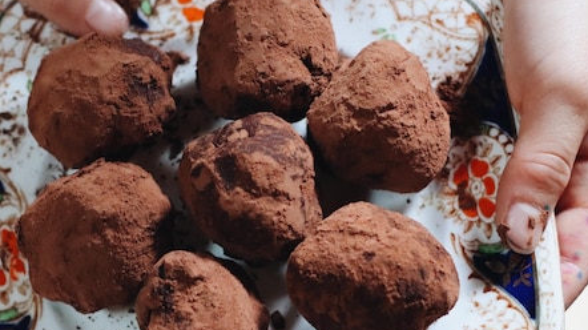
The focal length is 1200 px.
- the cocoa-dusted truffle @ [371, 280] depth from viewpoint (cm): 32
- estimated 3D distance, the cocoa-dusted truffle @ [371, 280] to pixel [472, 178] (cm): 5
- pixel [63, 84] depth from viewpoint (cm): 35
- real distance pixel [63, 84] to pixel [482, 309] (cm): 14
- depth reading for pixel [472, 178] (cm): 36
